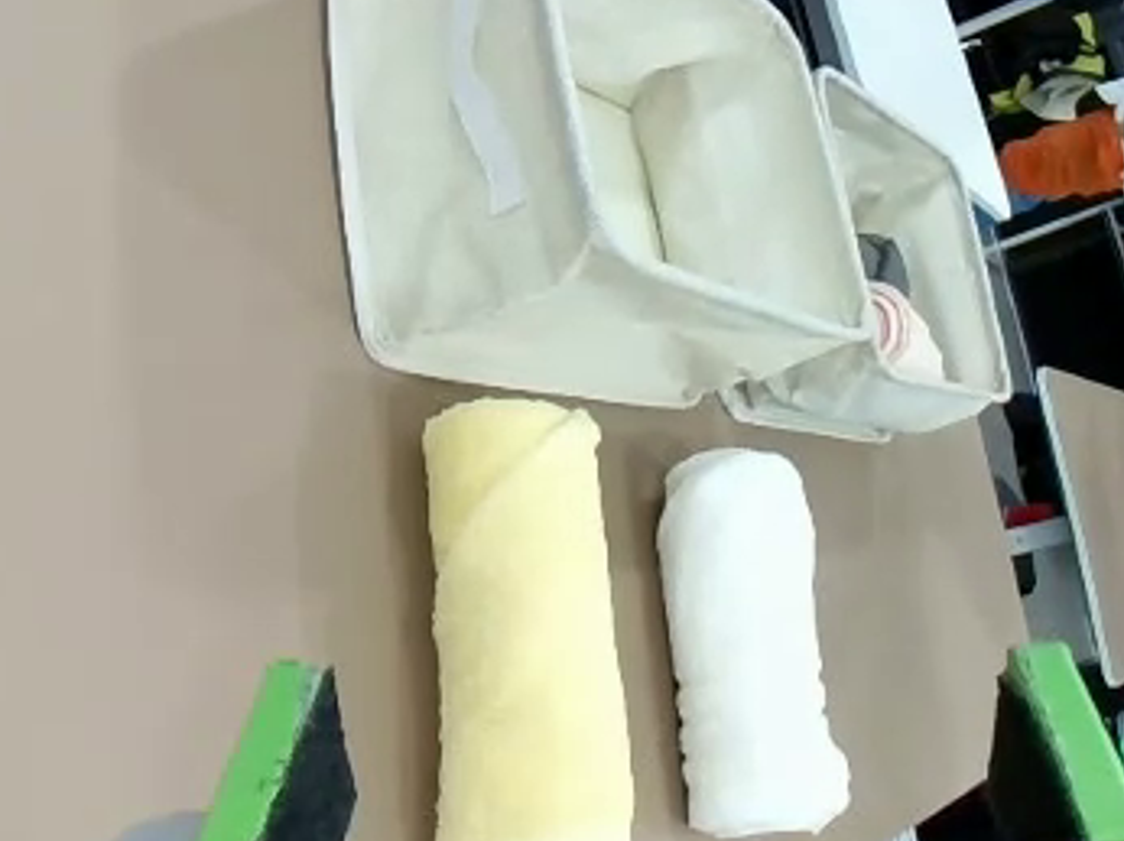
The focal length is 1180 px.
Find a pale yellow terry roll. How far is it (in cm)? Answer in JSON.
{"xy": [537, 784], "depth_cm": 42.9}
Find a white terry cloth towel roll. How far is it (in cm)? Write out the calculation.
Location: (768, 767)
Edge pixels: (725, 453), (773, 830)
Apparent span = √((773 - 725)² + (830 - 453)²) = 380 px
Real span ≈ 20.1 cm
Distance from the camera = focal length · real span / apparent span = 1180 · 20.1 / 380 = 62.4 cm
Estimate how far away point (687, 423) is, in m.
0.726
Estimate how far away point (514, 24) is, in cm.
50.5
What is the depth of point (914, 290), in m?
0.977
